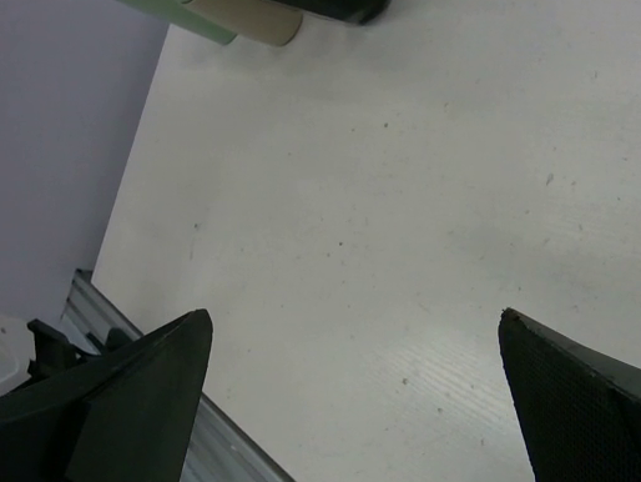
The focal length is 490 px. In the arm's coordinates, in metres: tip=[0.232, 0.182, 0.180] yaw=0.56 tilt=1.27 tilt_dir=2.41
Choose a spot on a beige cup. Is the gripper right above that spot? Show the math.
Beige cup: at (269, 23)
Where the gripper would land: (559, 344)
Offset right in the image ≈ -0.224 m
Offset up in the image ≈ 0.318 m
Image right, in the arm's axes = (cos(yaw), sin(yaw)) = (cos(0.56), sin(0.56)) = (0.847, 0.531)
Image up, in the arm's axes = (-sin(yaw), cos(yaw)) = (-0.531, 0.847)
Move = offset right × image right + offset up × image up = -0.224 × (0.847, 0.531) + 0.318 × (-0.531, 0.847) = (-0.359, 0.150) m
Goal = tip + move = (0.232, 0.182) + (-0.359, 0.150) = (-0.127, 0.332) m
Distance to move = √((-0.359)² + 0.150²) = 0.389 m
Lined up (within 0.02 m)? 0.389 ≥ 0.02, so no
